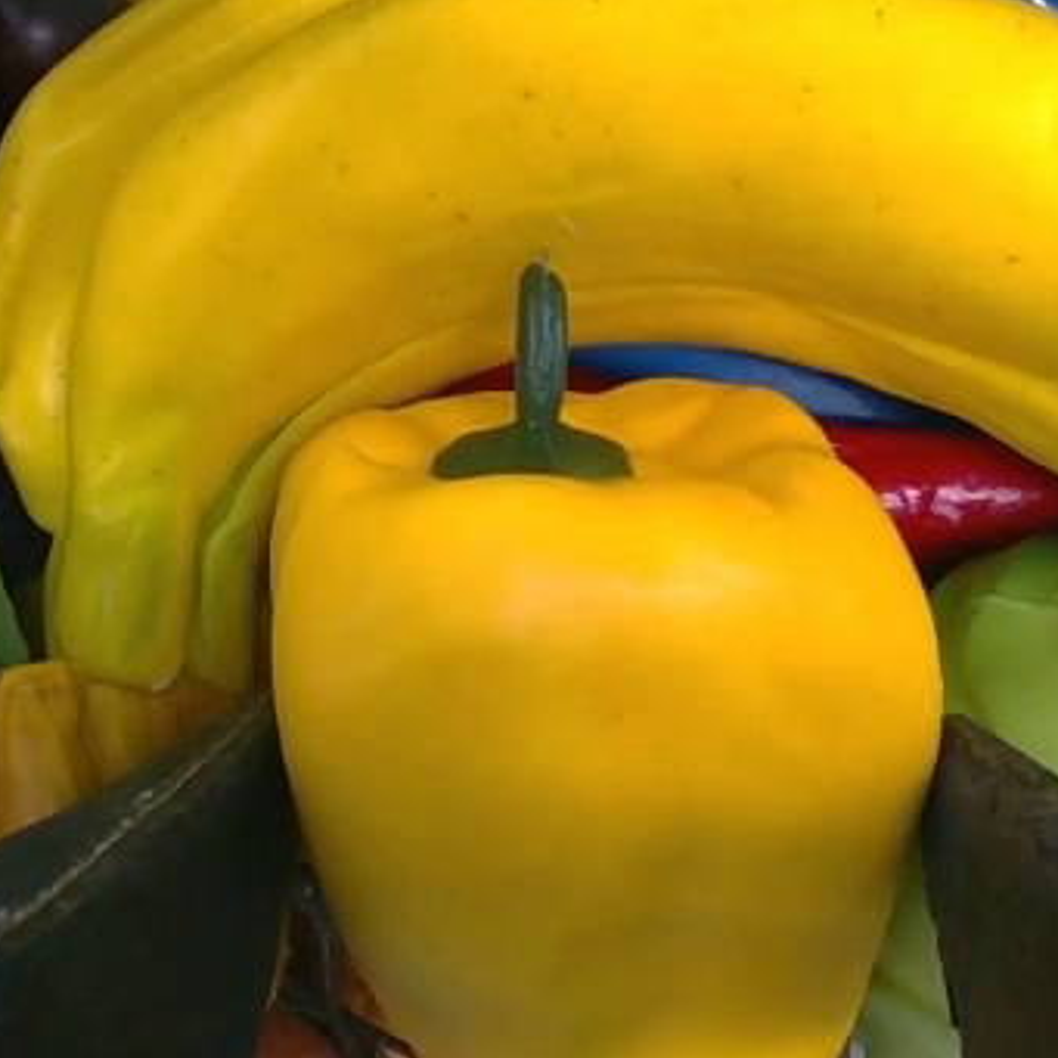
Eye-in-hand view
the food at 606,705 depth estimate: 0.115 m.
the food at 606,705 est. width: 0.066 m.
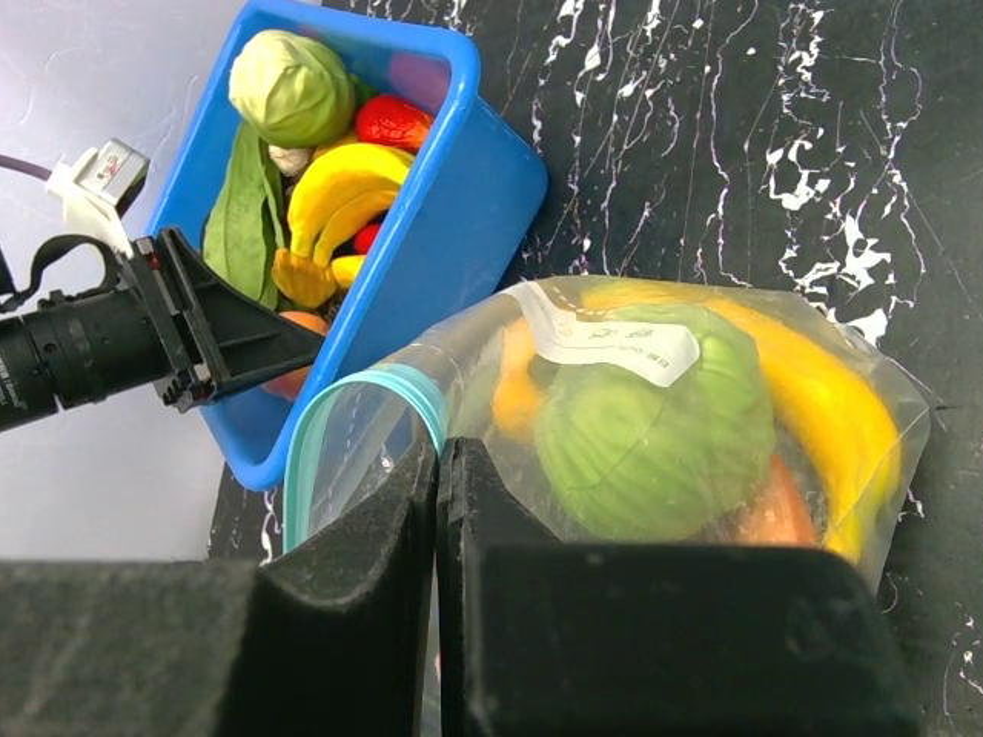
the cabbage at 289,80 depth estimate: 0.505 m.
the cabbage at 289,80 est. width: 0.099 m.
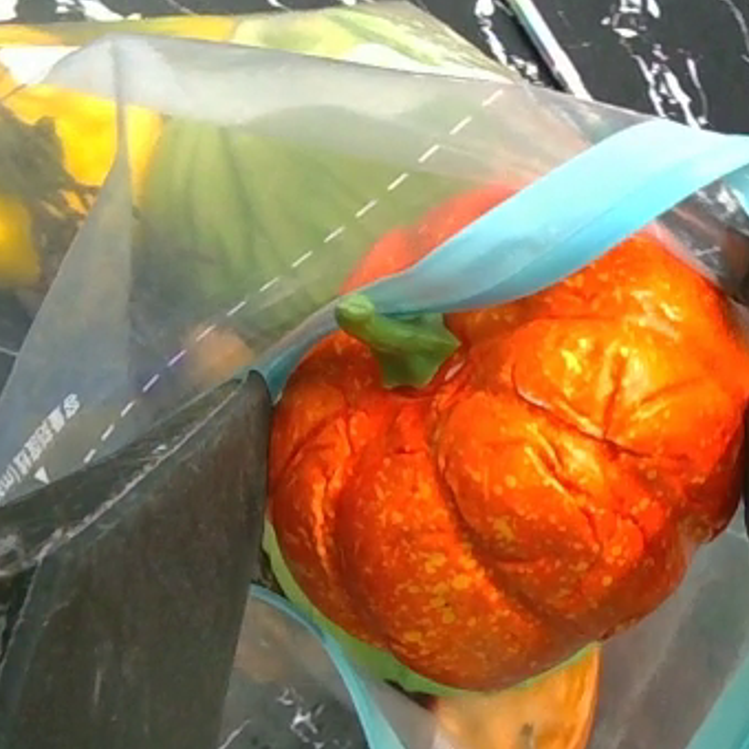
the orange toy pumpkin at 503,452 depth estimate: 0.123 m.
the orange toy pumpkin at 503,452 est. width: 0.068 m.
